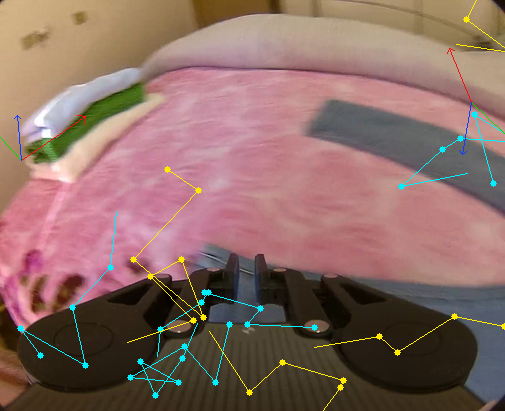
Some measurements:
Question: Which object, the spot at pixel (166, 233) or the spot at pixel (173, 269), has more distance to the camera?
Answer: spot at pixel (166, 233)

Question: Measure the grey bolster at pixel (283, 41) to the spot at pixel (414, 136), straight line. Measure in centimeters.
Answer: 44.2

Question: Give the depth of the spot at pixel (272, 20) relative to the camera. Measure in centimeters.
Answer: 63.4

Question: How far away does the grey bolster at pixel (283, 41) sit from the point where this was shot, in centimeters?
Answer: 54.5

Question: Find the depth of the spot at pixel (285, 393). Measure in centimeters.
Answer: 3.8

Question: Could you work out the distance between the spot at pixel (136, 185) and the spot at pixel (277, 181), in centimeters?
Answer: 20.7

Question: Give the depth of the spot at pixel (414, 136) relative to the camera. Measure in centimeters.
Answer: 33.3

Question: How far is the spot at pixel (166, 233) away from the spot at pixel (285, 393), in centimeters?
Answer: 24.5

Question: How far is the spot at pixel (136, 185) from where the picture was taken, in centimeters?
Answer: 32.9

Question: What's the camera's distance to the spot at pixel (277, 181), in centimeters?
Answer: 30.0

